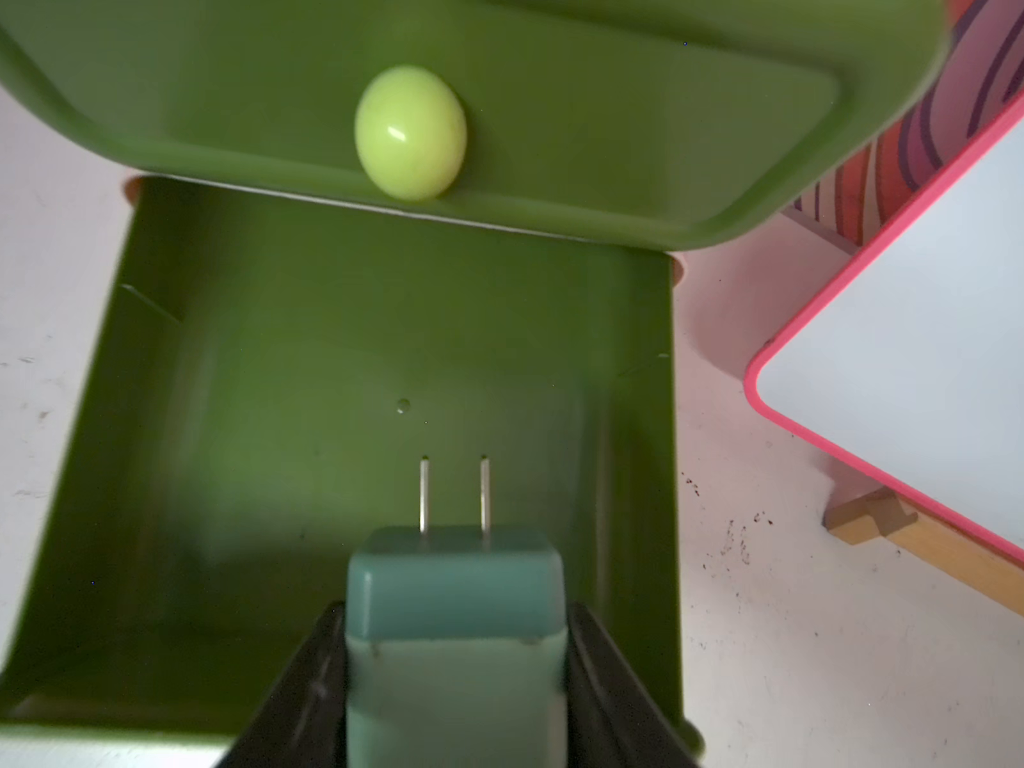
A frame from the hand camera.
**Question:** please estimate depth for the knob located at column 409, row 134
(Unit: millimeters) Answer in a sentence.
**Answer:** The z-distance from the camera to the knob located at column 409, row 134 is 88 mm.

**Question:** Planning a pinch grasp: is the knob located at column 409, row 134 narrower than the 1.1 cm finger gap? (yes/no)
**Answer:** No.

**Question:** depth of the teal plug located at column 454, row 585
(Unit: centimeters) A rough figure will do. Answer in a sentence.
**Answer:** The teal plug located at column 454, row 585 lies at roughly 7 cm from the camera.

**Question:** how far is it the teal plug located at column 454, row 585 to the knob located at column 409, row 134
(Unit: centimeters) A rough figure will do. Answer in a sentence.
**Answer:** The real-world distance between the teal plug located at column 454, row 585 and the knob located at column 409, row 134 is approximately 8 cm.

